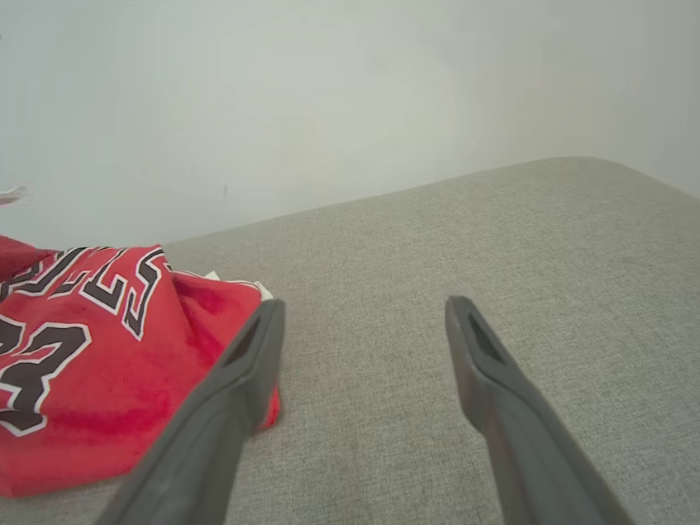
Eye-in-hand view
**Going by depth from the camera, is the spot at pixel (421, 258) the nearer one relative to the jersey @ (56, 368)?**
no

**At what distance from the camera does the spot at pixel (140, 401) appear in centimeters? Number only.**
20.7

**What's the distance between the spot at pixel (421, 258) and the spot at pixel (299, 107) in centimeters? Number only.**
34.2

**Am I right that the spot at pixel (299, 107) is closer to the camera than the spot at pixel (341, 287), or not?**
no

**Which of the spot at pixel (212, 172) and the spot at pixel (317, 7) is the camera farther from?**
spot at pixel (212, 172)

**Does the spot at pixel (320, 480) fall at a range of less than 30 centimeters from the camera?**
yes

